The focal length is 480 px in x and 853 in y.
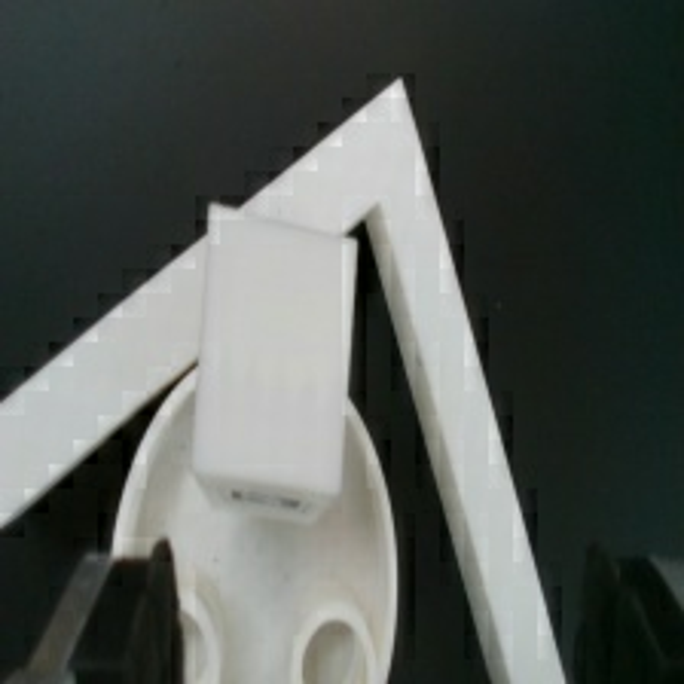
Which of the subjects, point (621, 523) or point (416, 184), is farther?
point (621, 523)

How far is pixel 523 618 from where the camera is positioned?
0.622 feet

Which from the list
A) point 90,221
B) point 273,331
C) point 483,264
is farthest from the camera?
point 483,264

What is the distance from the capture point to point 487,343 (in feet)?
0.72

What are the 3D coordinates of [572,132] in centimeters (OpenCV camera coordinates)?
(10.5, -5.4, 22.7)

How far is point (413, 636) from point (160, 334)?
12.9 cm

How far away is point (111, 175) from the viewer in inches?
7.67

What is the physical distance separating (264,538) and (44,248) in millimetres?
108

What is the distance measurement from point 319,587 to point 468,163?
0.12 meters

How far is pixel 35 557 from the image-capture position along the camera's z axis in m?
0.19

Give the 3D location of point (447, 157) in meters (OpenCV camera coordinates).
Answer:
(0.045, -0.045, 0.217)

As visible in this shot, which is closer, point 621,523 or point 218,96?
point 218,96

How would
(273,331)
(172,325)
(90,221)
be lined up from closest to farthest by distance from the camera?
(273,331) → (172,325) → (90,221)

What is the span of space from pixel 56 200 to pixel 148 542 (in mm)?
84

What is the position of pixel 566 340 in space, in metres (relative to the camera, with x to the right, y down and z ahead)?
(0.102, 0.001, 0.226)

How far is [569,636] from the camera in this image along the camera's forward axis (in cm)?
22.5

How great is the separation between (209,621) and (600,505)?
0.18 meters

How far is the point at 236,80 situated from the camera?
0.665ft

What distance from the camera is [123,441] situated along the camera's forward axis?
194mm

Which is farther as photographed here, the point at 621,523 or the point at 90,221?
the point at 621,523

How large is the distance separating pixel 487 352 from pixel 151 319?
0.14 m

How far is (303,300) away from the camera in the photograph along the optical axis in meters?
0.12

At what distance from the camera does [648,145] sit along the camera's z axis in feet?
0.76
